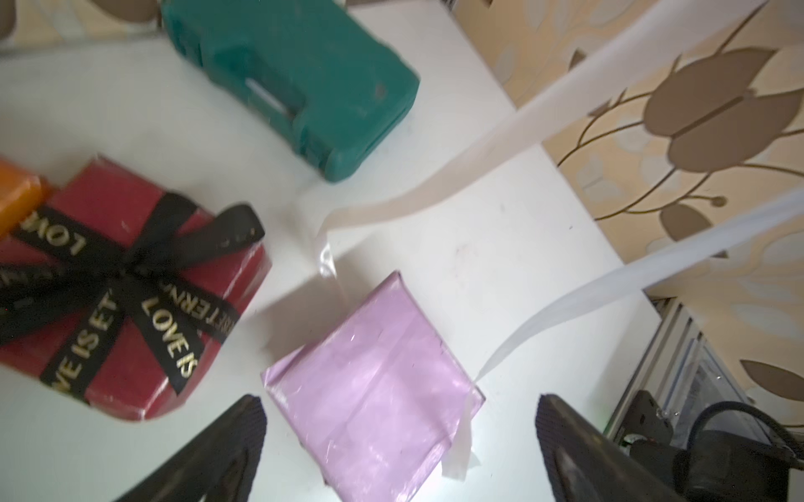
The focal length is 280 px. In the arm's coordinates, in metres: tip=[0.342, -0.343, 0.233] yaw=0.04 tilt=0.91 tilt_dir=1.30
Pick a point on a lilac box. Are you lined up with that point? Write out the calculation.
Lilac box: at (369, 391)
Going straight down, the gripper lands at: (334, 388)
Offset right in the picture ≈ 0.029 m
Offset up in the picture ≈ -0.003 m
Picture right, in the arm's axes = (cos(yaw), sin(yaw)) = (cos(0.04), sin(0.04)) = (0.999, 0.040)
Picture up, in the arm's axes = (-sin(yaw), cos(yaw)) = (-0.040, 0.999)
Move = offset right × picture right + offset up × picture up = 0.029 × (0.999, 0.040) + (-0.003) × (-0.040, 0.999) = (0.029, -0.002) m
Goal = tip + move = (0.342, -0.343) + (0.029, -0.002) = (0.371, -0.345) m
Distance to move = √(0.029² + (-0.002)²) = 0.029 m
Lined up (within 0.02 m)? 0.029 ≥ 0.02, so no
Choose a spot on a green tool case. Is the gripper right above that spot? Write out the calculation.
Green tool case: at (291, 47)
Going straight down, the gripper lands at: (334, 388)
Offset right in the picture ≈ -0.077 m
Offset up in the picture ≈ 0.332 m
Picture right, in the arm's axes = (cos(yaw), sin(yaw)) = (cos(0.04), sin(0.04)) = (0.999, 0.040)
Picture up, in the arm's axes = (-sin(yaw), cos(yaw)) = (-0.040, 0.999)
Move = offset right × picture right + offset up × picture up = -0.077 × (0.999, 0.040) + 0.332 × (-0.040, 0.999) = (-0.090, 0.329) m
Goal = tip + move = (0.342, -0.343) + (-0.090, 0.329) = (0.252, -0.014) m
Distance to move = √((-0.090)² + 0.329²) = 0.341 m
Lined up (within 0.02 m)? 0.341 ≥ 0.02, so no
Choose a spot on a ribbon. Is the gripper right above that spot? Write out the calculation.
Ribbon: at (115, 281)
Going straight down, the gripper lands at: (334, 388)
Offset right in the picture ≈ -0.146 m
Offset up in the picture ≈ 0.061 m
Picture right, in the arm's axes = (cos(yaw), sin(yaw)) = (cos(0.04), sin(0.04)) = (0.999, 0.040)
Picture up, in the arm's axes = (-sin(yaw), cos(yaw)) = (-0.040, 0.999)
Move = offset right × picture right + offset up × picture up = -0.146 × (0.999, 0.040) + 0.061 × (-0.040, 0.999) = (-0.148, 0.055) m
Goal = tip + move = (0.342, -0.343) + (-0.148, 0.055) = (0.194, -0.288) m
Distance to move = √((-0.148)² + 0.055²) = 0.158 m
Lined up (within 0.02 m)? 0.158 ≥ 0.02, so no
